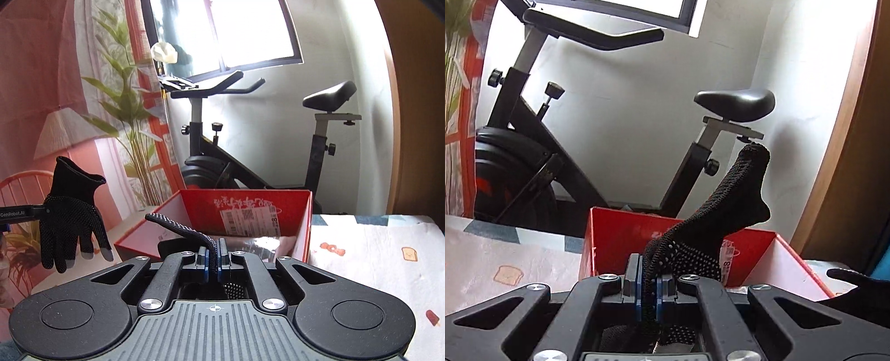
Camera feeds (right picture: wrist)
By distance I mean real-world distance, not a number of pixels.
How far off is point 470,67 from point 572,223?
564mm

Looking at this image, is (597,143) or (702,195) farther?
(702,195)

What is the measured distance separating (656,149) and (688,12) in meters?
0.578

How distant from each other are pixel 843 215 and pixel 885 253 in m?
0.168

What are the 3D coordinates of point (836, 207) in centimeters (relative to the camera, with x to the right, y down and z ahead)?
(44.0, 6.9, 77.5)

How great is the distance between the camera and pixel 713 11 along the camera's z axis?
1.114m

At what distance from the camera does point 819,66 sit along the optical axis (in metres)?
0.849

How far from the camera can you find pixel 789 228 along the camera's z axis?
0.895 metres

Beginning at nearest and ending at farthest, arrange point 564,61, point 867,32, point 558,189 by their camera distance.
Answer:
1. point 867,32
2. point 558,189
3. point 564,61

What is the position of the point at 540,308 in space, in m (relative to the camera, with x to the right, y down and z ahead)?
(-0.035, 0.036, 0.081)

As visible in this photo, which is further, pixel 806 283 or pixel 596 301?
pixel 806 283

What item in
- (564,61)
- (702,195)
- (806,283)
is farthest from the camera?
(702,195)

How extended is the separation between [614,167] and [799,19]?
0.867 metres

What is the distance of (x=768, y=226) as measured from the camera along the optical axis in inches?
39.22

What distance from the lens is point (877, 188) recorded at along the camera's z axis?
2.559ft

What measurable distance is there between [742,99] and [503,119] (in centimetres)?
67.3

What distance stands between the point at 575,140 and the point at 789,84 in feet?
2.546

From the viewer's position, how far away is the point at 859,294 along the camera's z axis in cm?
22.9

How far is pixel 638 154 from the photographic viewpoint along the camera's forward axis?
4.051ft

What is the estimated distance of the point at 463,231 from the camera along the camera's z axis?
0.487 meters

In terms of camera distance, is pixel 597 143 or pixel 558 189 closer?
pixel 558 189

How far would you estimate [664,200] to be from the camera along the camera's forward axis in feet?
3.385

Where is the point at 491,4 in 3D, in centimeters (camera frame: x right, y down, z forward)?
(-39.4, -40.6, 59.5)
